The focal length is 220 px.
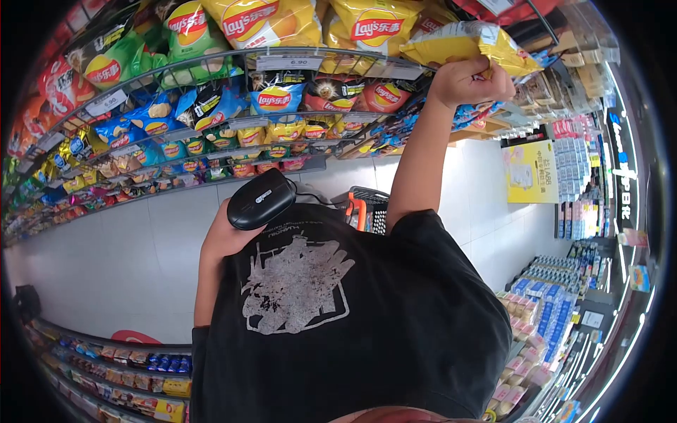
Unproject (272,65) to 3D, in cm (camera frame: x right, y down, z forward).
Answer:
(-9.1, -22.4, 27.4)

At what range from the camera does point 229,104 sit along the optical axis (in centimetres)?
42.1

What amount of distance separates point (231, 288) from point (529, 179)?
12.077ft

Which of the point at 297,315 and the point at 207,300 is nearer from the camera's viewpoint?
the point at 297,315

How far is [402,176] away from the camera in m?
0.379

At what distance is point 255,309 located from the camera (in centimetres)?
24.3

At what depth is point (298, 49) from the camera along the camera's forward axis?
0.251 m

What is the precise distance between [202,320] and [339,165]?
1.374 metres

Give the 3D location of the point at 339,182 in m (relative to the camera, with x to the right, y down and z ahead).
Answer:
(0.058, -0.198, 1.533)

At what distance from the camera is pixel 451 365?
0.476 ft

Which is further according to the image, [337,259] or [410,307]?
[337,259]

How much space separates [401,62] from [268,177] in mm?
313

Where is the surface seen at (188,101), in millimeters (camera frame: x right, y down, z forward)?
(-301, -229, 339)

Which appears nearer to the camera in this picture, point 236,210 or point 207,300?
point 236,210

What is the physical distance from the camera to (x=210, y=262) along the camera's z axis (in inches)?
12.55

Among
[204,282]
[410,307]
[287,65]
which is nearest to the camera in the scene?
[410,307]

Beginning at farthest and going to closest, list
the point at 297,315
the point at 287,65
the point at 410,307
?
the point at 287,65
the point at 297,315
the point at 410,307

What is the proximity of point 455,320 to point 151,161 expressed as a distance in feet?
3.064

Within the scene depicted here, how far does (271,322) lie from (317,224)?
0.224 meters

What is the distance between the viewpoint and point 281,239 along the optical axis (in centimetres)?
37.0

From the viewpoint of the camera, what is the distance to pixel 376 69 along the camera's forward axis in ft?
1.078

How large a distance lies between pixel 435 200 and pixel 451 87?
0.690 feet

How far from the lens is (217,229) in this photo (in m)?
0.319
